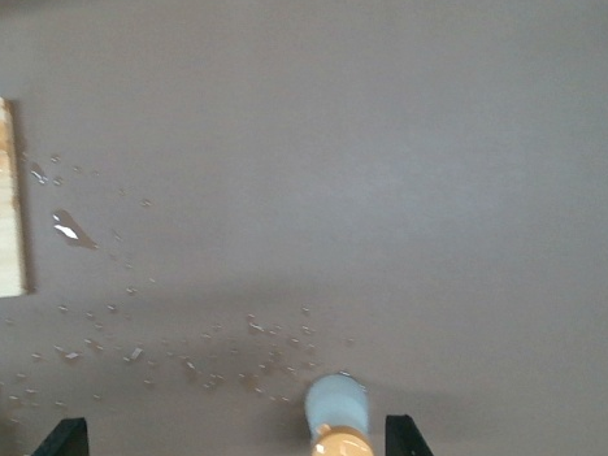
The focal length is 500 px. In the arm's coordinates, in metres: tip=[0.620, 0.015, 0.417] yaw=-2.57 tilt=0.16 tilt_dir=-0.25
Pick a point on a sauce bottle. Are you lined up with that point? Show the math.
Sauce bottle: at (342, 439)
Going straight down, the gripper lands at: (300, 292)
Error right in the picture ≈ 0.042 m
Error up in the picture ≈ -0.112 m
Picture right, in the arm's axes = (cos(yaw), sin(yaw)) = (cos(-2.57), sin(-2.57)) = (-0.841, -0.541)
Picture up, in the arm's axes = (-sin(yaw), cos(yaw)) = (0.541, -0.841)
Move = error right · picture right + error up · picture up = 0.042 · (-0.841, -0.541) + (-0.112) · (0.541, -0.841) = (-0.096, 0.071) m
Target = tip + move = (0.620, 0.015) + (-0.096, 0.071) = (0.524, 0.086) m
Length of the move = √((-0.096)² + 0.071²) = 0.119 m
Lined up (within 0.02 m)? 0.119 ≥ 0.02, so no
